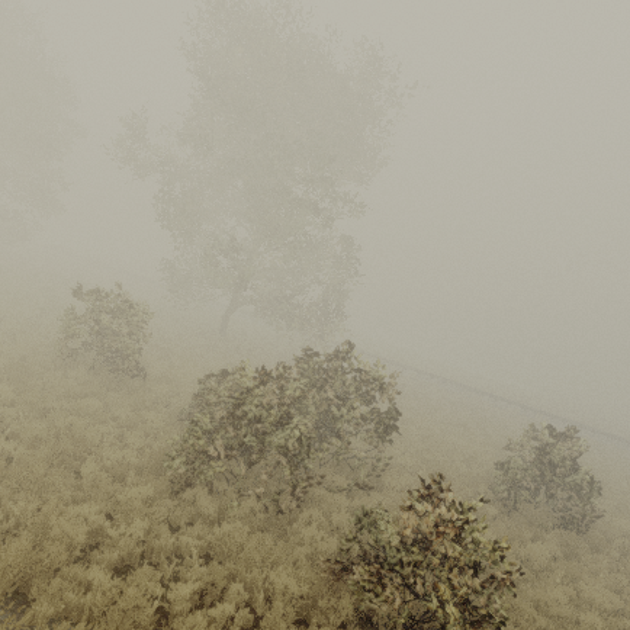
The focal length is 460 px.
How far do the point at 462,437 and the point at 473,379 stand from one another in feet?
112

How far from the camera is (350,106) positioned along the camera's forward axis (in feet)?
81.5

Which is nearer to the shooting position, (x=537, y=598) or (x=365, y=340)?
(x=537, y=598)

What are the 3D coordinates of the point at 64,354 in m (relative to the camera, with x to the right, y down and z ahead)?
(-7.57, 1.26, 14.56)

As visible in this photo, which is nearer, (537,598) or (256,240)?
(537,598)

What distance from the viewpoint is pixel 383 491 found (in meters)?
11.9

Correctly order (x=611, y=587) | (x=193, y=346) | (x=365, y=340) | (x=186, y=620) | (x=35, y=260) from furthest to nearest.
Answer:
(x=365, y=340) → (x=35, y=260) → (x=193, y=346) → (x=611, y=587) → (x=186, y=620)

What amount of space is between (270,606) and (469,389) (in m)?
33.8

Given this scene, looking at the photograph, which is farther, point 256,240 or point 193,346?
point 256,240

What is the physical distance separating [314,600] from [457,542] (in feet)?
7.95

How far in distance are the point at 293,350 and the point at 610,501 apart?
19888mm

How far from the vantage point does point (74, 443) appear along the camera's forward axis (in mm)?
9899

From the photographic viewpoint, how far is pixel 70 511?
23.5ft

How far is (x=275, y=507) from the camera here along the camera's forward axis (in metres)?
9.24

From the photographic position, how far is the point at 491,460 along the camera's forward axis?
58.5 feet

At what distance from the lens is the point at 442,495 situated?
1274cm

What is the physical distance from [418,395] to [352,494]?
1823 cm

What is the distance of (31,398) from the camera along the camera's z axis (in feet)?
36.4

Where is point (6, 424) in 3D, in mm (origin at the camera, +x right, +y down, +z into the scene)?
(-6531, 2370, 10198)

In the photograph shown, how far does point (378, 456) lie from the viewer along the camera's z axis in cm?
1195

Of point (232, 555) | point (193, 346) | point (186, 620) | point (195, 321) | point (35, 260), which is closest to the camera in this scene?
point (186, 620)

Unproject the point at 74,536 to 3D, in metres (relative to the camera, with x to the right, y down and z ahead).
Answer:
(-3.34, 3.13, 6.61)
